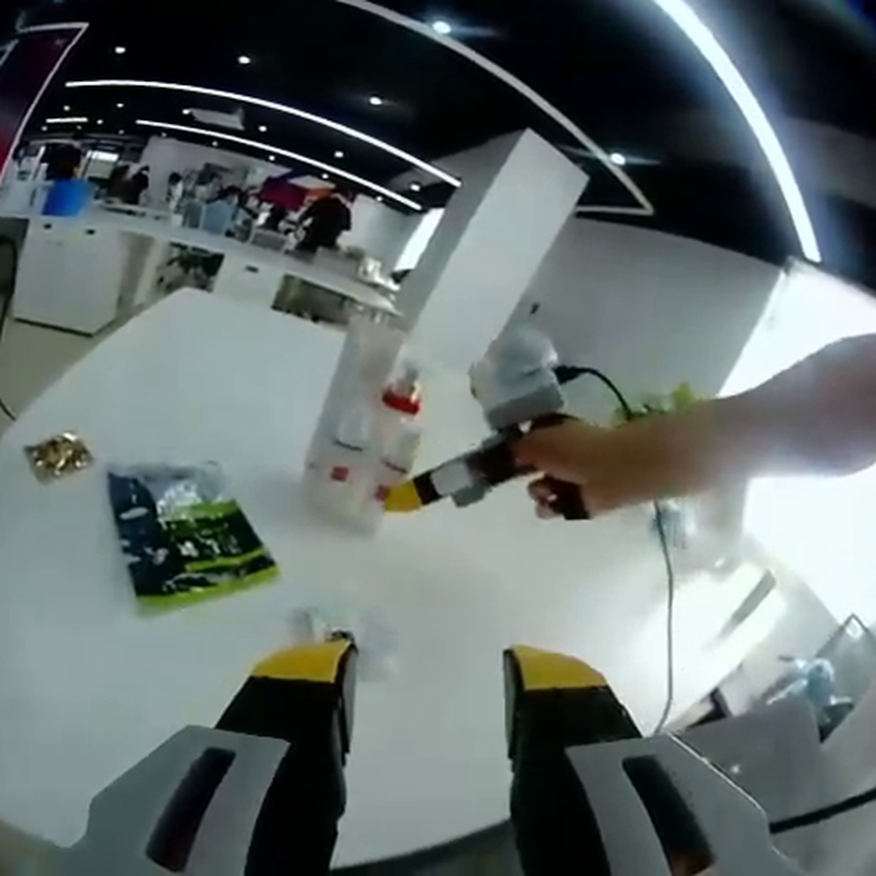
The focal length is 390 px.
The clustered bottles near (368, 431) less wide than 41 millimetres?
no
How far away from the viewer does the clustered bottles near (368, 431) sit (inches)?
About 13.8 inches from the camera.
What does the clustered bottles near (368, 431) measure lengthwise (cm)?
18.9 centimetres end to end.
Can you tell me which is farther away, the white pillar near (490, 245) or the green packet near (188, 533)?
I think the white pillar.
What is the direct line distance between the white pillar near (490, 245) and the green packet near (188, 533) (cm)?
Estimated: 283.4 centimetres.
